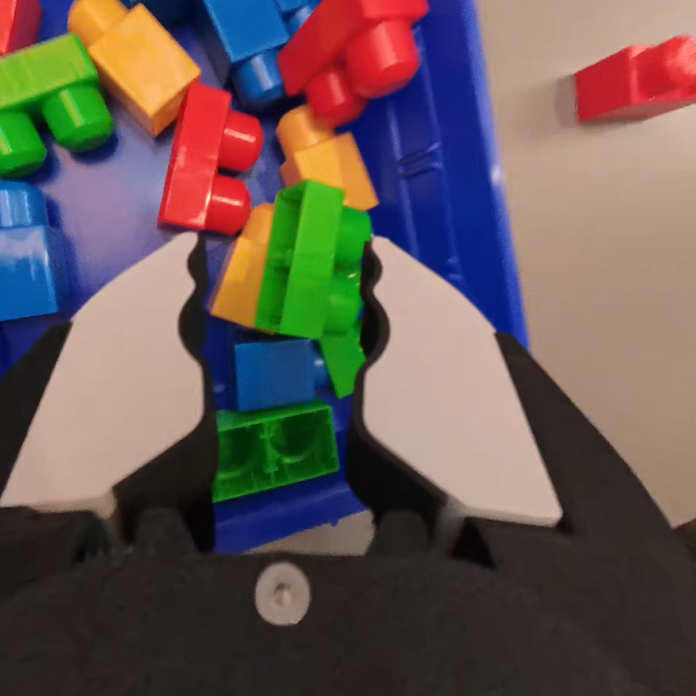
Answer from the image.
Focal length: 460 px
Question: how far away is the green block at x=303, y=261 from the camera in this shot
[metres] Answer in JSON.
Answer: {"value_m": 0.182}

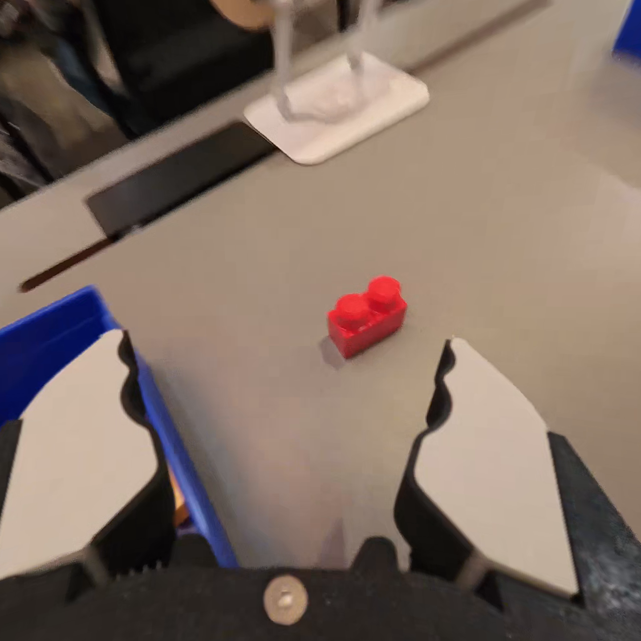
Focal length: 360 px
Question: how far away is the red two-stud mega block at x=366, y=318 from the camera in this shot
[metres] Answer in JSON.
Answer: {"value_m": 0.304}

